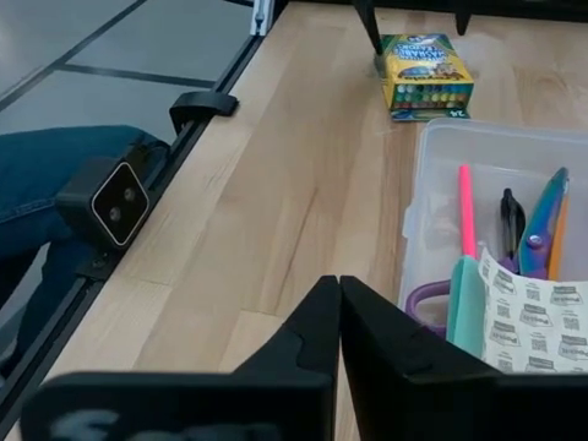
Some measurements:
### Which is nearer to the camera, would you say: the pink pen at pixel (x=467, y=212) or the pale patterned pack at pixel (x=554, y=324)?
Should be the pale patterned pack.

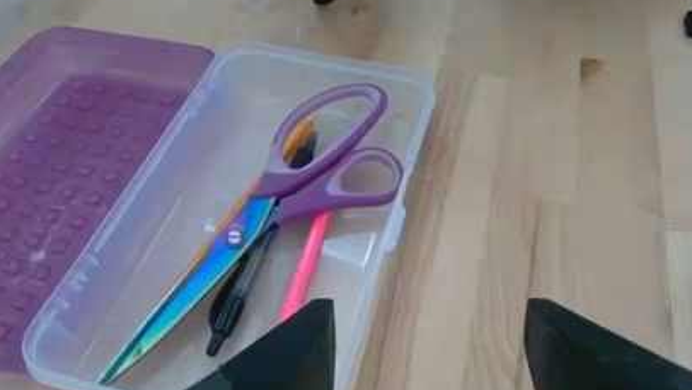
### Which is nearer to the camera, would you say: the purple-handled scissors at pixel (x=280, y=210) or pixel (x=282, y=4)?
Should be the purple-handled scissors at pixel (x=280, y=210).

